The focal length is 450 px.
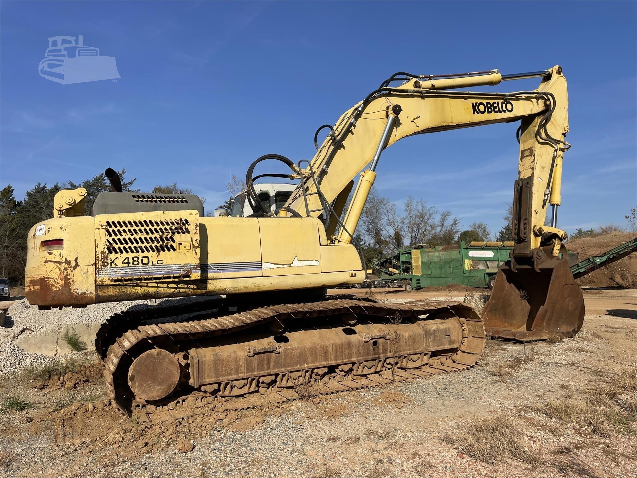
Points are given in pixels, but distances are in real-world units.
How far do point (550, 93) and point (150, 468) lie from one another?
27.8ft

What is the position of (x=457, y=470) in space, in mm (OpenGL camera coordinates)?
(1043, -1735, -3363)

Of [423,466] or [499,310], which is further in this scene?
[499,310]

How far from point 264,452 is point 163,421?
4.62ft

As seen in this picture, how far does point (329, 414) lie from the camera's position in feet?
15.5

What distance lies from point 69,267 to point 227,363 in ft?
6.51

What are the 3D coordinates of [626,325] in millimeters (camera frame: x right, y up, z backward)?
(6977, -1948, -10141)

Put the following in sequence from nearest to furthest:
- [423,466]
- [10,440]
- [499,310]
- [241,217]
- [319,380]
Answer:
1. [423,466]
2. [10,440]
3. [319,380]
4. [241,217]
5. [499,310]

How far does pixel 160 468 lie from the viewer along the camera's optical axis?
360 centimetres

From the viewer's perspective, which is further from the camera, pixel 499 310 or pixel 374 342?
pixel 499 310

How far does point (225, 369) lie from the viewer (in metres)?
5.18

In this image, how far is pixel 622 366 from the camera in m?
6.24

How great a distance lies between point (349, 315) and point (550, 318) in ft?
12.6

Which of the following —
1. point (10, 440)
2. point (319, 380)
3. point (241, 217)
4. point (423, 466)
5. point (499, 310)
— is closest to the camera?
point (423, 466)

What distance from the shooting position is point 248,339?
5.58m

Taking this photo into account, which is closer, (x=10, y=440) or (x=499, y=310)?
(x=10, y=440)

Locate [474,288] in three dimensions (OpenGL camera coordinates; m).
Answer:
(7.53, -2.37, -21.56)

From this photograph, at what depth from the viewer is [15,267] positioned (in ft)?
116

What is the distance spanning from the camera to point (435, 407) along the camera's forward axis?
4832mm

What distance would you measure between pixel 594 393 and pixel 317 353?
3178 mm

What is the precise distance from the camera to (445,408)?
15.7ft

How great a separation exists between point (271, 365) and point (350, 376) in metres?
1.17

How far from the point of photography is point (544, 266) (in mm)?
7723
